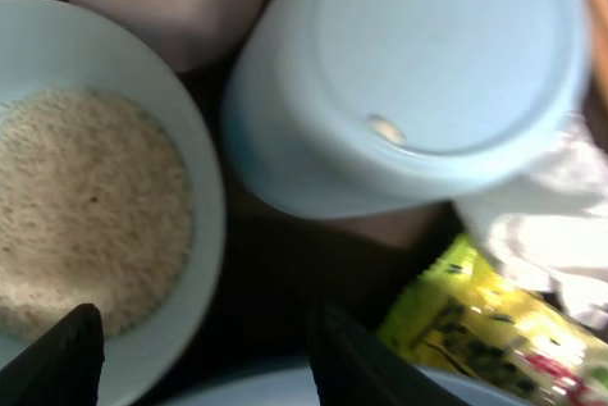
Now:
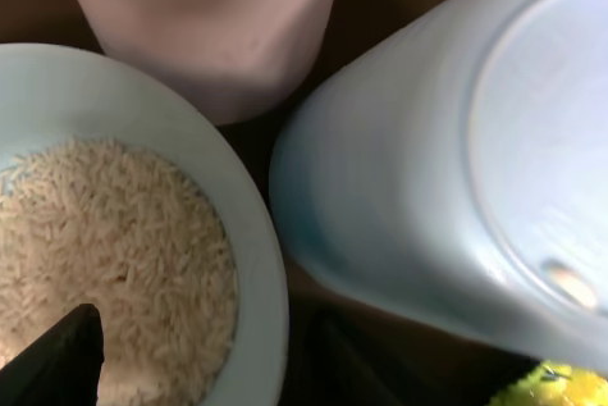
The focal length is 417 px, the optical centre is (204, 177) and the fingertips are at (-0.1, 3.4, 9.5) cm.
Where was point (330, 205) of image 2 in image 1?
[254, 117]
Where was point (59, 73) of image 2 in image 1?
[32, 21]
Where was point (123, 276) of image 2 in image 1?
[96, 197]
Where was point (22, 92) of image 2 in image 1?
[2, 41]
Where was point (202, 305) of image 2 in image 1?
[163, 219]
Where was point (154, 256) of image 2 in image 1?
[122, 181]
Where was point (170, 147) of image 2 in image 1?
[132, 90]
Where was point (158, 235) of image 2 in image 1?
[124, 163]
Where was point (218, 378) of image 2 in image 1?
[179, 279]
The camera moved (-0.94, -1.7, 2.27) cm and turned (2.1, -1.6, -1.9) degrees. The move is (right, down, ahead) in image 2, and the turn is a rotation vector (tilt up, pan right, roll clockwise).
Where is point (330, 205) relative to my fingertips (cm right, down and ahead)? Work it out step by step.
Same point in image 1: (254, 117)
Lens distortion: small
Without the rotation = (254, 117) rotated by (-2.1, 1.6, 1.9) degrees = (267, 134)
Shift in y = 134 − 205 = -71 px
Pixels from centre = 134 − 177 = -43 px
Depth = (focal length × move down − pixels from centre × move ahead) / shift = (417 × (-1.7) − (-43) × 2.27) / (-71) = (-708.9 − (-97.61)) / (-71) = -611.29 / (-71) = 8.6 cm
Right of the camera = (x − centre x) × depth / focal length = (330 − 204) × 8.6 / 417 = 2.6 cm
Down from the camera = (y − centre y) × depth / focal length = (205 − 177) × 8.6 / 417 = 0.6 cm
Offset = (right, down, depth) − fingertips = (2.6, 0.6, 8.6) − (-0.1, 3.4, 9.5) = (2.7, -2.8, -0.9) cm
Between the fingers? no
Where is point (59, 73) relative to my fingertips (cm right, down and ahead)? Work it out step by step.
Same point in image 1: (32, 21)
Lens distortion: small
Without the rotation = (32, 21) rotated by (-2.1, 1.6, 1.9) degrees = (52, 34)
Shift in y = 34 − 73 = -39 px
Pixels from centre = 34 − 177 = -143 px
Depth = (focal length × move down − pixels from centre × move ahead) / shift = (417 × (-1.7) − (-143) × 2.27) / (-39) = (-708.9 − (-324.61)) / (-39) = -384.29 / (-39) = 9.9 cm
Right of the camera = (x − centre x) × depth / focal length = (59 − 204) × 9.9 / 417 = -3.4 cm
Down from the camera = (y − centre y) × depth / focal length = (73 − 177) × 9.9 / 417 = -2.5 cm
Offset = (right, down, depth) − fingertips = (-3.4, -2.5, 9.9) − (-0.1, 3.4, 9.5) = (-3.3, -5.9, 0.4) cm
Between the fingers? no
